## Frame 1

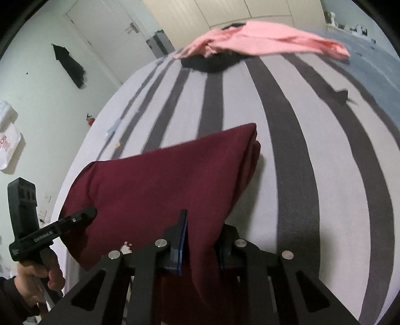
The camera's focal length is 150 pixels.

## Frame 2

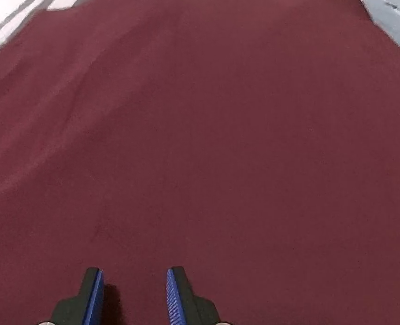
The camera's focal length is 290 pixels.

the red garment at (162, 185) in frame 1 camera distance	16.7 centimetres
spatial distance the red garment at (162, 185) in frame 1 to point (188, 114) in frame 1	14.6 centimetres
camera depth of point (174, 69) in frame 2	24.6 centimetres
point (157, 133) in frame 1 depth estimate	26.0 centimetres
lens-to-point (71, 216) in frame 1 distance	16.2 centimetres
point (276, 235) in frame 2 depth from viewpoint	14.5 centimetres
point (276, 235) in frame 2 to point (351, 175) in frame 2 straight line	7.1 centimetres
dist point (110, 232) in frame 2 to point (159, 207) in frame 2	3.0 centimetres
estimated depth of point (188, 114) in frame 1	25.4 centimetres
